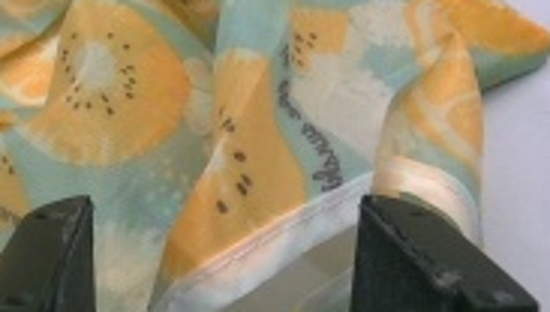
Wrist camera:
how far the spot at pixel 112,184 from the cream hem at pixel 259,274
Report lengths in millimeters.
50 millimeters
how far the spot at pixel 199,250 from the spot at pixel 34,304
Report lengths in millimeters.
32 millimeters
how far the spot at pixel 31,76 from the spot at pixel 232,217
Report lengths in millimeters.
132 millimeters
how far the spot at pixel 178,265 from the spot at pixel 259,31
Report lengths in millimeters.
44 millimeters
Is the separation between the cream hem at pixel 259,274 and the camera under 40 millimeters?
no
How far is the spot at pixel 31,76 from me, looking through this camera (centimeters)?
20.6 centimeters
